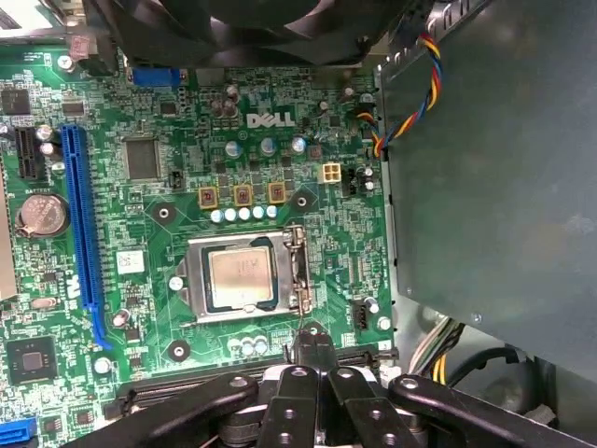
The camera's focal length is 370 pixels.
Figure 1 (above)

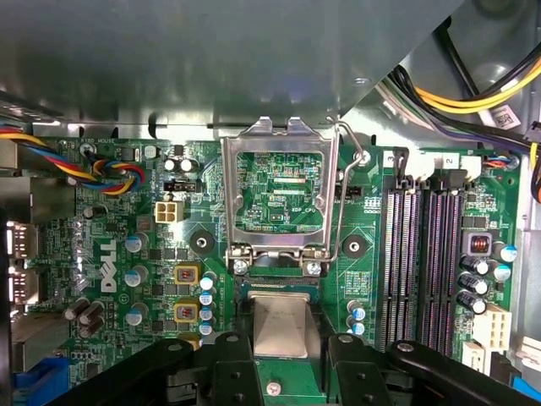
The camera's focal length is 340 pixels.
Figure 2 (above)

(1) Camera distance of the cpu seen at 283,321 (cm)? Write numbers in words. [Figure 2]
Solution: Sixteen centimetres
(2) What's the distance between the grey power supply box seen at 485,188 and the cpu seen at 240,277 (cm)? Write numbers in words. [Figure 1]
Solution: Twelve centimetres
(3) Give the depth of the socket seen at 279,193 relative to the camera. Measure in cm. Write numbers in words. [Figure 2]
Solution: Sixteen centimetres
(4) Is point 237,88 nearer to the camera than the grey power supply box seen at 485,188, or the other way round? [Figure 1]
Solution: The grey power supply box seen at 485,188
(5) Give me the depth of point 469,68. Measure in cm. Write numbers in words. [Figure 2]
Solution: Seventeen centimetres
